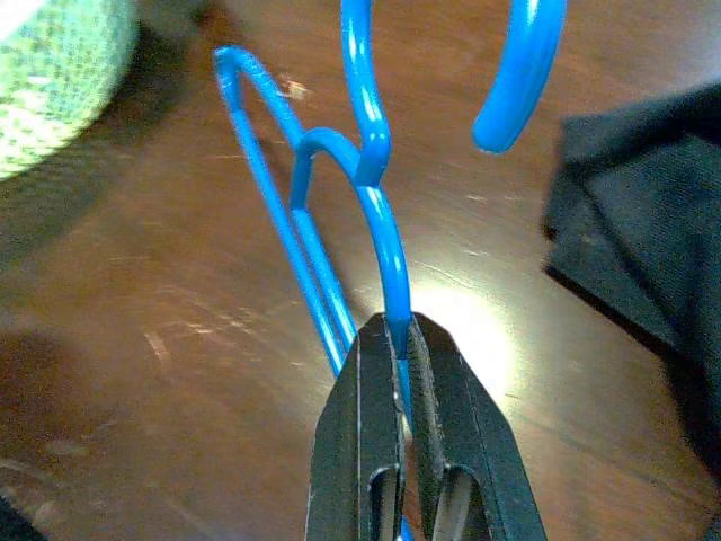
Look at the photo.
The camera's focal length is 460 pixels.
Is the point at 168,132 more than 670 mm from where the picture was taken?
no
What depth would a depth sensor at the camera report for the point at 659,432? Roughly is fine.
167 mm
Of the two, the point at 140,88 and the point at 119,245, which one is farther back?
the point at 140,88
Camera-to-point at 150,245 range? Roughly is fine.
235 mm
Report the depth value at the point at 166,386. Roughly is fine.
197 mm
